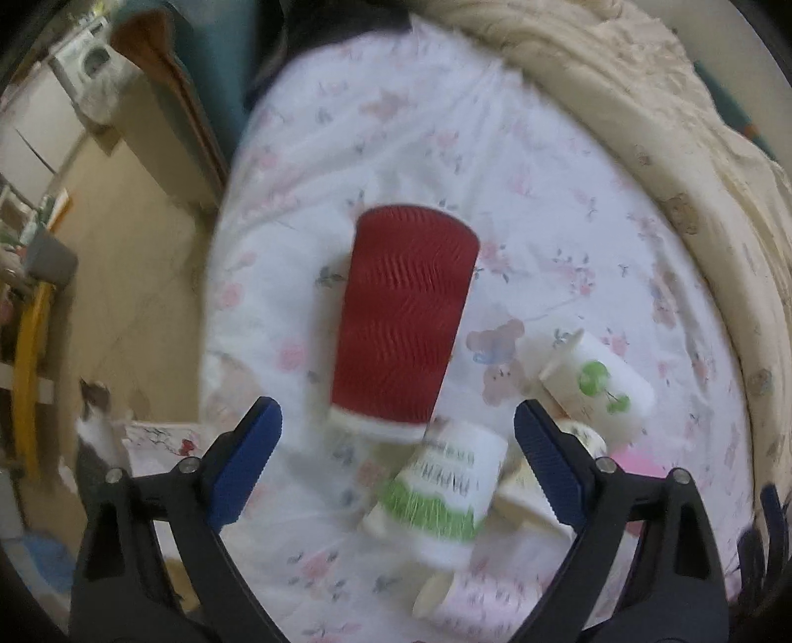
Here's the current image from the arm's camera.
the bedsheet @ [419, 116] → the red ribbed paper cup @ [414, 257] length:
21.6 centimeters
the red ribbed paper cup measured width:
6.9 centimeters
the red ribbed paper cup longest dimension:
13.0 centimeters
